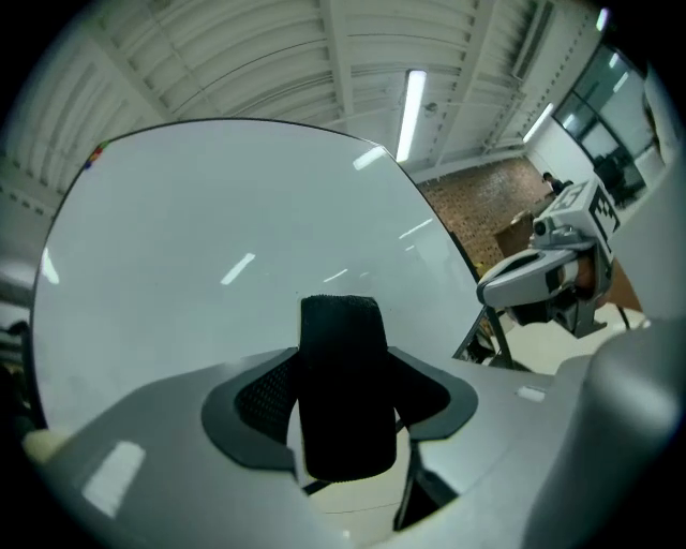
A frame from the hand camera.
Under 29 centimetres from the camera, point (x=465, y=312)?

no

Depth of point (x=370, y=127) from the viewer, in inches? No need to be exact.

71 inches

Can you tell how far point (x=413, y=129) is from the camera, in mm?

1486 millimetres

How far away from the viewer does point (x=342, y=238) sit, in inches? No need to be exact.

13 inches

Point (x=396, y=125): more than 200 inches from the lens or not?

no

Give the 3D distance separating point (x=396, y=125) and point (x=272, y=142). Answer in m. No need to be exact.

2.57 metres

